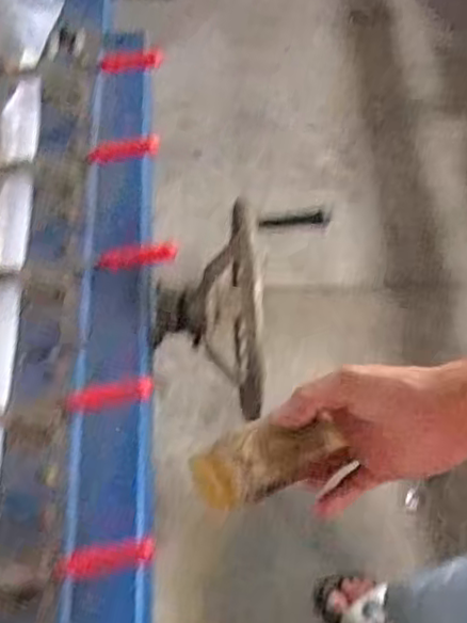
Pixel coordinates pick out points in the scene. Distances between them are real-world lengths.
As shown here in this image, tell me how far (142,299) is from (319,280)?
784 millimetres

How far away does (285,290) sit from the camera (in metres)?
1.55

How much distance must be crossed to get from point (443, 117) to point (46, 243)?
119.5 centimetres

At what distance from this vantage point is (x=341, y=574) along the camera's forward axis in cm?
144.5

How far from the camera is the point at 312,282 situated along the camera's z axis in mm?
1560

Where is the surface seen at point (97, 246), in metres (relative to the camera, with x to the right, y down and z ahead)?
(-0.150, -0.071, 0.798)

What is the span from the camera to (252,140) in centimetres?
171.0

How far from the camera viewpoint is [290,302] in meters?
1.54

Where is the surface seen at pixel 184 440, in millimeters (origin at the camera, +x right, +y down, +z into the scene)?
(-94, 246, 1426)

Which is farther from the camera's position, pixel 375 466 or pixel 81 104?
pixel 81 104

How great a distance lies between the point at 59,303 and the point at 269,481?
14.79 inches

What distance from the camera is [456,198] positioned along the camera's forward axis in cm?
164.0

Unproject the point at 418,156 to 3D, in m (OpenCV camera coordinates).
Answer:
(0.417, -0.352, 1.663)

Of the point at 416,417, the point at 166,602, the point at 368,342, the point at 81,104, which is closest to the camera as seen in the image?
the point at 416,417

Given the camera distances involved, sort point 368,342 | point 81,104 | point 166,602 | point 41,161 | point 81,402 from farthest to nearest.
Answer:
point 368,342 > point 166,602 > point 81,104 > point 41,161 > point 81,402

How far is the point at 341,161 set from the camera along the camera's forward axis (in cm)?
168.1

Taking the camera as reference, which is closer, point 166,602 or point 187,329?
point 187,329

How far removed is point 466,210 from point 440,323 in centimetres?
27.5

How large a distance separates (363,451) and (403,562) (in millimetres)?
1038

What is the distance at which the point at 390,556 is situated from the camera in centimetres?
147.2

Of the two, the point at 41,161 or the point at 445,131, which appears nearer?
the point at 41,161

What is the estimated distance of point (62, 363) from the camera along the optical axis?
2.625 ft

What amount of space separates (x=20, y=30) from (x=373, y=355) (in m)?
1.00
